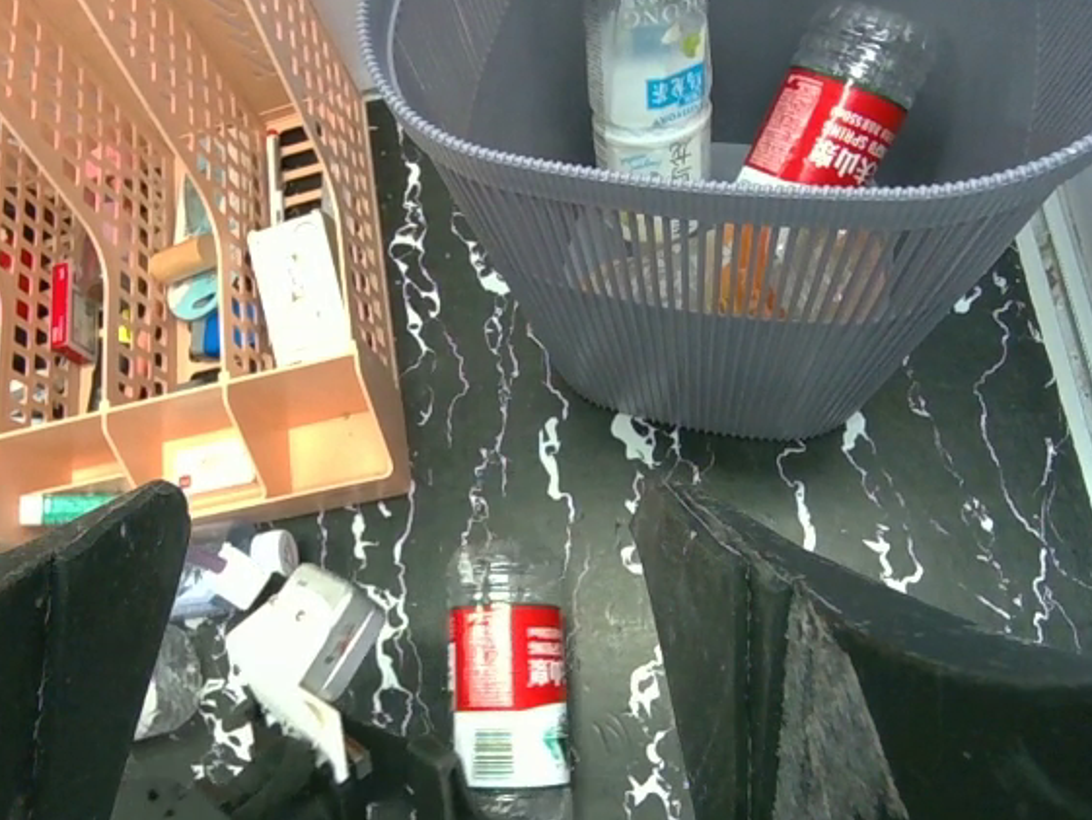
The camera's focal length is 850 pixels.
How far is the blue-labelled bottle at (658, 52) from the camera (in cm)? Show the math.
True size ~ 5.9 cm
Endpoints: (586, 52), (709, 52)
Size in the image = 709 - 586 = 123 px
Distance = focal length * true size / size in the image = 850 * 5.9 / 123 = 40.8 cm
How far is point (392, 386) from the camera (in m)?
0.544
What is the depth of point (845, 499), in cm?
47.7
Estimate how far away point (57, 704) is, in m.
0.100
